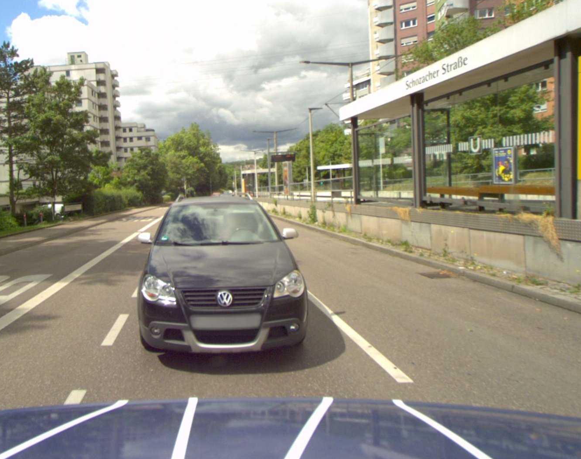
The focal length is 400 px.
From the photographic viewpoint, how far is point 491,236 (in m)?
7.61

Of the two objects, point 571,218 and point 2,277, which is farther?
point 2,277

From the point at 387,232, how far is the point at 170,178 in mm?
51559

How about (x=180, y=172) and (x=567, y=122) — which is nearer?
(x=567, y=122)

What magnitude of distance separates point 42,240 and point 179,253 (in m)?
10.7

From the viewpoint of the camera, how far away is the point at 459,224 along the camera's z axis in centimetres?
836

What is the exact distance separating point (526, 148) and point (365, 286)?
313cm

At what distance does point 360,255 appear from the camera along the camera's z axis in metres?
10.5

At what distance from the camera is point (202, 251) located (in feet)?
17.4

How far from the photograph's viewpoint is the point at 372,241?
1195cm

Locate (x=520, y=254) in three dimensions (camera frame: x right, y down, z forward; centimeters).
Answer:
(327, 33, 708)

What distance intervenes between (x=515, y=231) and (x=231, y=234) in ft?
14.8

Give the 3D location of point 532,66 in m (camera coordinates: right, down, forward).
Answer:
(3.52, -2.53, 7.03)

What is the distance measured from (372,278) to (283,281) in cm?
435

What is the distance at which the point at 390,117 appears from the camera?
12687 mm

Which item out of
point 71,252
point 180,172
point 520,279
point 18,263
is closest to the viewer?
point 520,279

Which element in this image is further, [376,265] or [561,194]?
[376,265]

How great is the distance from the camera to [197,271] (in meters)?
3.81

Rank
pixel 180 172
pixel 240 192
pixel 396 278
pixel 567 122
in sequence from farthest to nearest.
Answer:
pixel 180 172, pixel 240 192, pixel 396 278, pixel 567 122

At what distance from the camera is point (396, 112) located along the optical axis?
11503mm

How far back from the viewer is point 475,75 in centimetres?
752

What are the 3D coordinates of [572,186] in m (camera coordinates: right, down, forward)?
(3.50, -0.60, 6.25)

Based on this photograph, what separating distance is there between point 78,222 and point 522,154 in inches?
849
